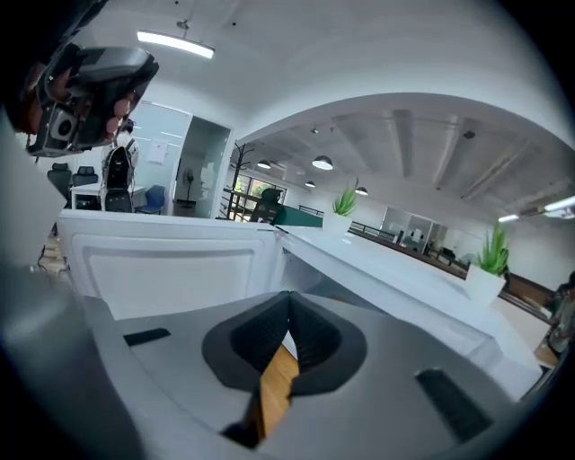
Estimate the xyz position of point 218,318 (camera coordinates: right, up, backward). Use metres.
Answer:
(-0.037, -0.048, -0.060)

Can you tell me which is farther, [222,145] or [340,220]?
[222,145]

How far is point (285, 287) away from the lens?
0.339 meters

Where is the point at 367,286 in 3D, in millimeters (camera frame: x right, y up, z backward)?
(95, -70, -147)

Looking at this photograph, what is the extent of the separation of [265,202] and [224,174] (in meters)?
1.854

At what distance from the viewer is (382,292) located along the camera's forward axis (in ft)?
0.442

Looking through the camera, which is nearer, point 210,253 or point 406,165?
point 210,253

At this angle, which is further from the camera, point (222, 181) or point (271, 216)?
point (222, 181)

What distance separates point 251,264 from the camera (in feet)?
0.763

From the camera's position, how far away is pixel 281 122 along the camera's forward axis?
1.553 metres

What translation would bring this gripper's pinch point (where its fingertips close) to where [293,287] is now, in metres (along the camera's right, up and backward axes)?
(0.019, -0.108, -0.255)

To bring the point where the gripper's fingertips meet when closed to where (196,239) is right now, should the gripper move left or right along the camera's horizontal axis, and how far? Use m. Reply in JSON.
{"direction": "left", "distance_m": 0.117}

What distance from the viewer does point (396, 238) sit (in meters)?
3.934

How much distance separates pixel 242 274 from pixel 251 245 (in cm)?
6.2

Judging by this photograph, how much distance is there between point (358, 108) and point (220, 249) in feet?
4.945

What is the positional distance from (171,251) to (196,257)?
0.037m

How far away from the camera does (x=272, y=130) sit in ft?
5.993

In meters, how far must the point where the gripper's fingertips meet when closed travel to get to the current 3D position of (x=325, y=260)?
0.098

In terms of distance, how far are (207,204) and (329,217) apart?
3381 mm

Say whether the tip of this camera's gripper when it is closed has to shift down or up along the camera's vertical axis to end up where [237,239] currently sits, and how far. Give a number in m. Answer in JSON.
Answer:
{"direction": "up", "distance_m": 0.037}

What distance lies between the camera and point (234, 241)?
0.649 feet

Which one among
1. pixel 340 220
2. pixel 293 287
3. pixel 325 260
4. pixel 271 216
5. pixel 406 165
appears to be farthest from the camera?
pixel 406 165

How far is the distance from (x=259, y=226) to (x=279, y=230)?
42 millimetres

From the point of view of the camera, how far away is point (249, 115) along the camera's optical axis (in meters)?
2.302

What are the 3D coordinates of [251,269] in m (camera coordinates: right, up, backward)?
(-0.068, -0.074, -0.235)

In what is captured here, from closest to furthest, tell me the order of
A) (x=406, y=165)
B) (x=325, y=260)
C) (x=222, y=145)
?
1. (x=325, y=260)
2. (x=222, y=145)
3. (x=406, y=165)

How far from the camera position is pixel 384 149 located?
3.059m
